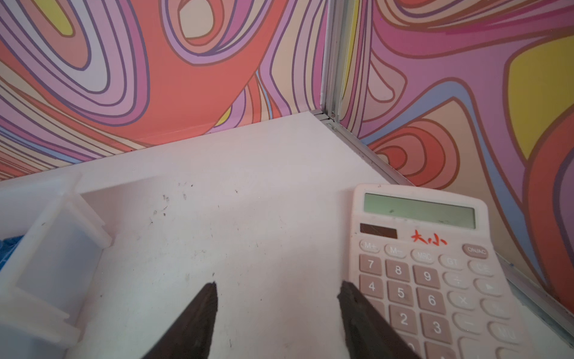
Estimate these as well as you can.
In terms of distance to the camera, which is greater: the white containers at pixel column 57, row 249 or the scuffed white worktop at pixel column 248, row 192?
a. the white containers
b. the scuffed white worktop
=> b.
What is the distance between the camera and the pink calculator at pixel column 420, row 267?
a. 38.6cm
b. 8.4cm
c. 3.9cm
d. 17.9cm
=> d.
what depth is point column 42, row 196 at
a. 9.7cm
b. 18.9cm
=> b.
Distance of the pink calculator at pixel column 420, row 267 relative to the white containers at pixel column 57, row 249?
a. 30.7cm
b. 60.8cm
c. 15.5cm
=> a.
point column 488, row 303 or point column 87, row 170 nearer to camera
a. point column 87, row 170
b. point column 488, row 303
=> b.
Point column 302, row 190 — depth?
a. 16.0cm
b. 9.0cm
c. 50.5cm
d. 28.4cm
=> d.
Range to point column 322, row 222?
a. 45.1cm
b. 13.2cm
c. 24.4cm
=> c.
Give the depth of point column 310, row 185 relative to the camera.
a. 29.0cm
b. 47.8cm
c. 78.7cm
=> a.
